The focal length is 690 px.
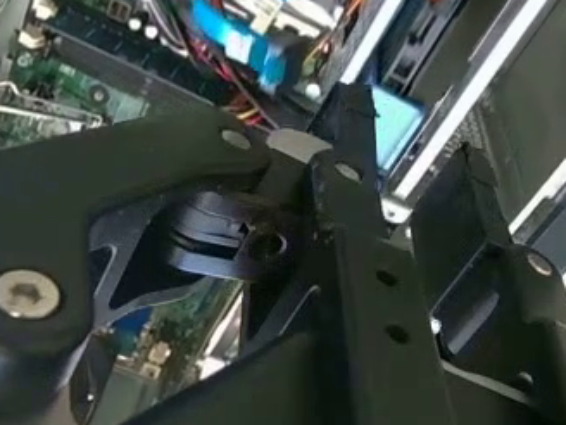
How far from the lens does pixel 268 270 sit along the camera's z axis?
0.111 m

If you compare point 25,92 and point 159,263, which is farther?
point 25,92

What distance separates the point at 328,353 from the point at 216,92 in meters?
0.304

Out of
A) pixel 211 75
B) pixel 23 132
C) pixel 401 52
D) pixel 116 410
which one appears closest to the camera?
pixel 401 52

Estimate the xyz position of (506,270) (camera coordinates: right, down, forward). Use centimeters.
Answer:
(3.8, 1.0, 11.4)

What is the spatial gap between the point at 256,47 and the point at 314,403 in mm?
133

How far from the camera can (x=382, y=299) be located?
0.277 ft

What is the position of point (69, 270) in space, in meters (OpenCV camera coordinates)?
(-0.022, 0.006, 0.074)

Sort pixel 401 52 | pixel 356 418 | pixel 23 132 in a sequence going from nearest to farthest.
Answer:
pixel 356 418 → pixel 401 52 → pixel 23 132

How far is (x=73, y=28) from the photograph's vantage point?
0.359m

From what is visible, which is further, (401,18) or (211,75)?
(211,75)

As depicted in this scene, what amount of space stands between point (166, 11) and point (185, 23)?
0.011 meters

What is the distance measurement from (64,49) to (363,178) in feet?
0.979

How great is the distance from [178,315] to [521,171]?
11.14 inches

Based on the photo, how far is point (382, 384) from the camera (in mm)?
72

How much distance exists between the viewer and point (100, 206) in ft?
0.278

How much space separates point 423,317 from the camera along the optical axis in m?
0.085

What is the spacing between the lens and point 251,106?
32.8cm

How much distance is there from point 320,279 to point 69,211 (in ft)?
0.108

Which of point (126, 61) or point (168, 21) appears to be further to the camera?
point (126, 61)

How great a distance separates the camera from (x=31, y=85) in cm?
40.1

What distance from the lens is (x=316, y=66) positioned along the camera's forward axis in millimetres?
327

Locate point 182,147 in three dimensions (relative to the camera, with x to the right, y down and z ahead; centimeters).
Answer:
(-1.5, -1.0, 10.2)
